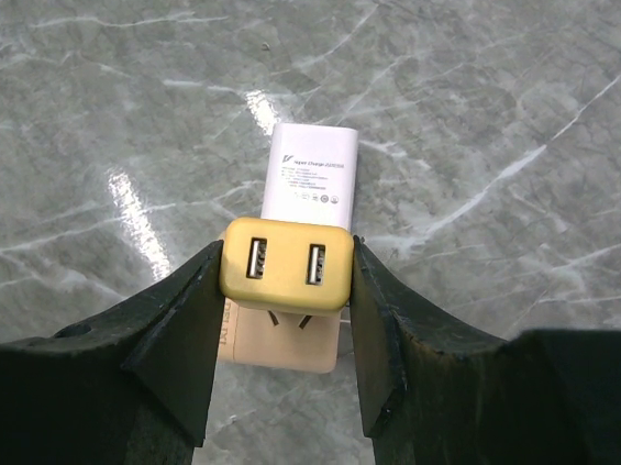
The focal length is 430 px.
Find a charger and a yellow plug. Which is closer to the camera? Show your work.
Charger: at (309, 189), depth ≈ 21.5 cm
Yellow plug: at (279, 266), depth ≈ 12.9 cm
Compare the depths: 12.9 < 21.5
Closer to the camera: yellow plug
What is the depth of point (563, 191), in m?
0.24
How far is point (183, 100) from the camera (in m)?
0.27
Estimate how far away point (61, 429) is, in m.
0.06
